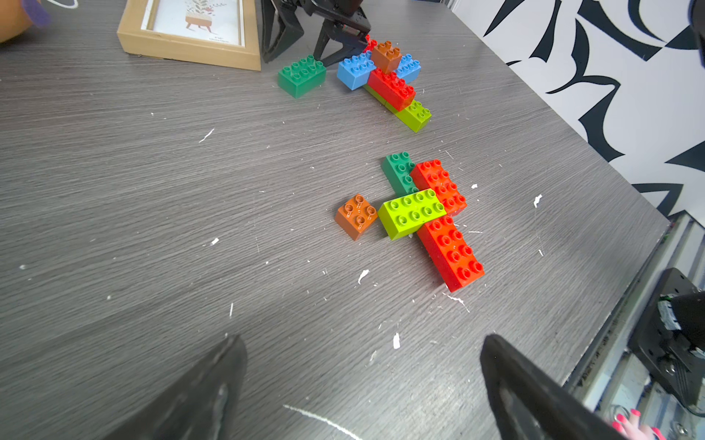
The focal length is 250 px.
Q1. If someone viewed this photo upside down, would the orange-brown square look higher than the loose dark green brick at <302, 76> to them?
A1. yes

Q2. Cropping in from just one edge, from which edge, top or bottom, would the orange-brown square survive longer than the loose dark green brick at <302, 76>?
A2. top

